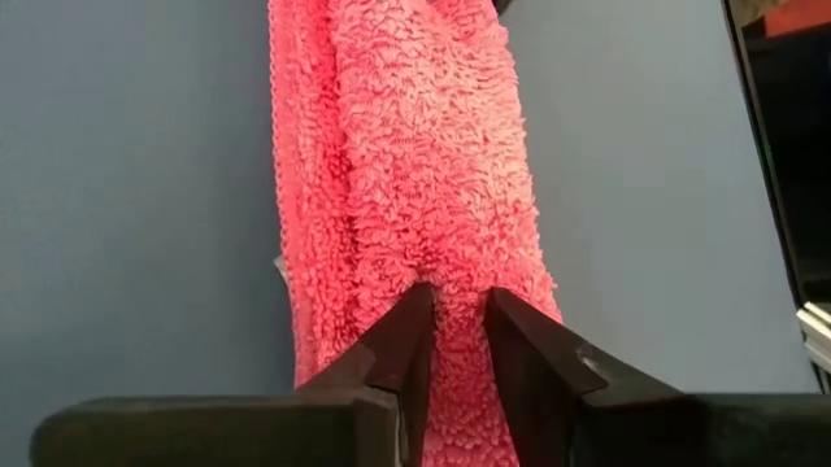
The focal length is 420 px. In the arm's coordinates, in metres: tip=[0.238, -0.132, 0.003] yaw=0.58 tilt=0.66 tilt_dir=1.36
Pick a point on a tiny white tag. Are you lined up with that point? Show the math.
Tiny white tag: pixel (278, 266)
Spot straight below the gripper: (458, 311)
Offset right in the picture ≈ -0.041 m
Offset up in the picture ≈ 0.012 m
Picture right, in the arm's axes = (cos(yaw), sin(yaw)) = (cos(0.58), sin(0.58)) = (0.836, 0.548)
Picture up, in the arm's axes = (-sin(yaw), cos(yaw)) = (-0.548, 0.836)
Move = offset right × picture right + offset up × picture up = -0.041 × (0.836, 0.548) + 0.012 × (-0.548, 0.836) = (-0.041, -0.012) m
Target = tip + move = (0.238, -0.132) + (-0.041, -0.012) = (0.197, -0.144) m
Distance to move = √((-0.041)² + (-0.012)²) = 0.043 m
Lined up (within 0.02 m)? 0.043 ≥ 0.02, so no
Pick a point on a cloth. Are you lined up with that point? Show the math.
Cloth: pixel (457, 340)
Spot straight below the gripper: (458, 311)
Offset right in the picture ≈ -0.002 m
Offset up in the picture ≈ -0.007 m
Picture right, in the arm's axes = (cos(yaw), sin(yaw)) = (cos(0.58), sin(0.58)) = (0.836, 0.548)
Picture up, in the arm's axes = (-sin(yaw), cos(yaw)) = (-0.548, 0.836)
Move = offset right × picture right + offset up × picture up = -0.002 × (0.836, 0.548) + (-0.007) × (-0.548, 0.836) = (0.002, -0.007) m
Target = tip + move = (0.238, -0.132) + (0.002, -0.007) = (0.240, -0.139) m
Distance to move = √(0.002² + (-0.007)²) = 0.007 m
Lined up (within 0.02 m)? 0.007 < 0.02, so yes
